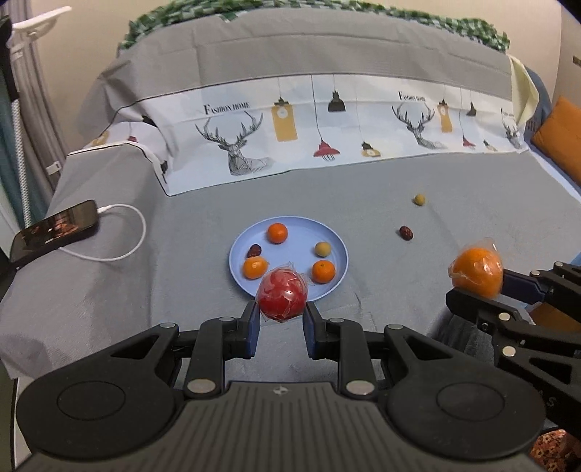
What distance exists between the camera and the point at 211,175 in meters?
0.678

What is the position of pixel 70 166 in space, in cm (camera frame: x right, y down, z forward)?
(-46.3, -16.5, 43.5)

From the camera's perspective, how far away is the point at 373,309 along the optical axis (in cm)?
39.5

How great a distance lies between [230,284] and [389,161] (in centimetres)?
57.0

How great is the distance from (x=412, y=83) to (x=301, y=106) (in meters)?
0.414

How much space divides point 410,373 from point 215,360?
5.6cm

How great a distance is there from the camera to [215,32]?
56.3 cm

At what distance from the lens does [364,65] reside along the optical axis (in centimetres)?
67.8

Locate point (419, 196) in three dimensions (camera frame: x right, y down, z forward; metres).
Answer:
(0.323, -0.108, 0.575)

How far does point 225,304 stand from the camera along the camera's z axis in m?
0.411

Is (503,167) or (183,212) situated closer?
(183,212)

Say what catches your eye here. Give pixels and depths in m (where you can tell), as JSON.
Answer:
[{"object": "grey cloth-covered sofa seat", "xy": [181, 290], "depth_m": 0.431}, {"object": "round light-blue plate", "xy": [336, 247], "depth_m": 0.473}, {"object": "white cable", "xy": [144, 224]}]

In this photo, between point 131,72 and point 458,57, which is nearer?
point 131,72

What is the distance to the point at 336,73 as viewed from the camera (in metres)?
0.680

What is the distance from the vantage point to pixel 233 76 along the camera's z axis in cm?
63.8

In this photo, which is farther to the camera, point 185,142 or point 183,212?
point 185,142

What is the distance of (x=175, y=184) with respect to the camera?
0.649 m

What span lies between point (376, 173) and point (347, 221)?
22.6cm
